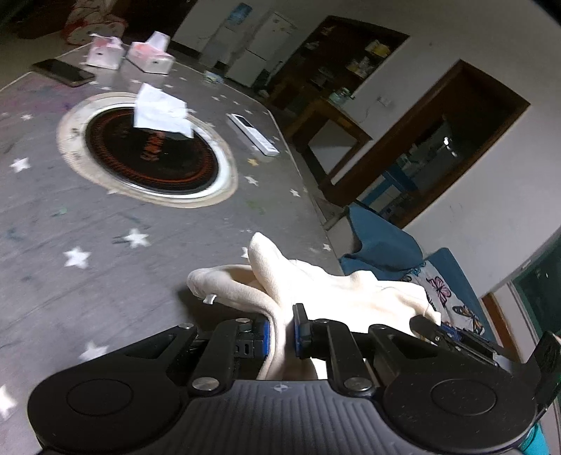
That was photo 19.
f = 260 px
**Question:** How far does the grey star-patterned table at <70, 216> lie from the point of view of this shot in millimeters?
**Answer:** about 191 mm

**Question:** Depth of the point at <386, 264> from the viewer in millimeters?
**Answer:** about 1354 mm

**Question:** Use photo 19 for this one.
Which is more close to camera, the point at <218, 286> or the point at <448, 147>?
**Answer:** the point at <218, 286>

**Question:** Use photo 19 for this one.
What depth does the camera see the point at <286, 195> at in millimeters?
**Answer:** about 506 mm

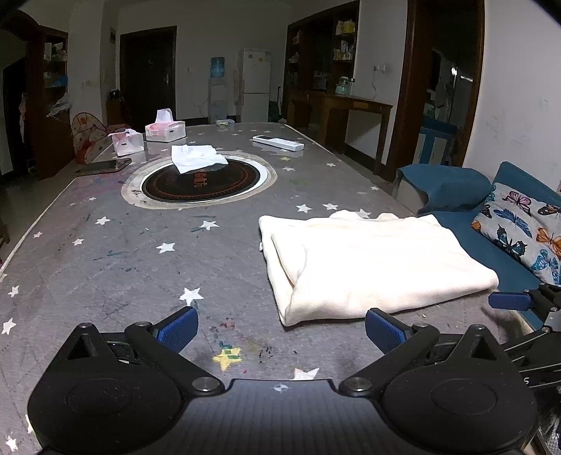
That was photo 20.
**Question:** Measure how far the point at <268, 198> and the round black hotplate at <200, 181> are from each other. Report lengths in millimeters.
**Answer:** about 158 mm

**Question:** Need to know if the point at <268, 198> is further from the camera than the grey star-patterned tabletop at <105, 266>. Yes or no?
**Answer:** yes

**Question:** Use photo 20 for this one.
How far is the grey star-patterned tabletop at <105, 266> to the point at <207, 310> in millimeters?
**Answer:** about 147 mm

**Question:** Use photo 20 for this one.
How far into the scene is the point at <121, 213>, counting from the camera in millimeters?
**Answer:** about 352 mm

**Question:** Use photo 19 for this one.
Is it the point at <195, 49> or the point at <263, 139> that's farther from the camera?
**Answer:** the point at <195, 49>

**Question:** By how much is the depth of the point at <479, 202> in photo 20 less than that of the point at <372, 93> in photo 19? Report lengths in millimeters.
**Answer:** 1173 mm

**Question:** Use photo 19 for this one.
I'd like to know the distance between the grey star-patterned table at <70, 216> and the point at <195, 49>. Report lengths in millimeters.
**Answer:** about 4769 mm

